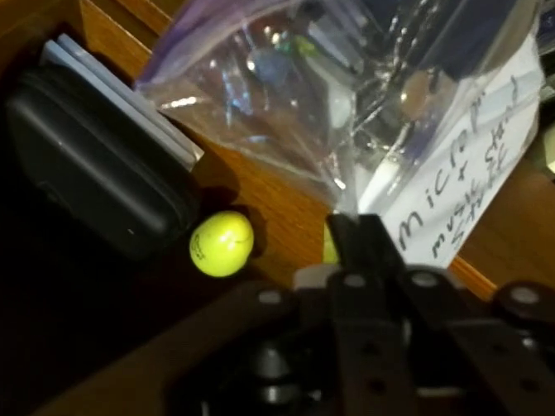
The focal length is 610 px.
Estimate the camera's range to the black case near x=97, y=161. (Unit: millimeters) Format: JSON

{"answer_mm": 310}

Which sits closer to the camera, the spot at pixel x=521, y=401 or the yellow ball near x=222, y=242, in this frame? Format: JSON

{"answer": "spot at pixel x=521, y=401"}

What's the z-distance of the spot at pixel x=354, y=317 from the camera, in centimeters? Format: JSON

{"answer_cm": 11.0}

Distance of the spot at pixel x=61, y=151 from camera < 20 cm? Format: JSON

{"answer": false}

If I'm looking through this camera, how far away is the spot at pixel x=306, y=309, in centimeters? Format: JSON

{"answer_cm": 12.7}

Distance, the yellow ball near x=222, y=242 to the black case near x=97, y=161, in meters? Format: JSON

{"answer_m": 0.092}

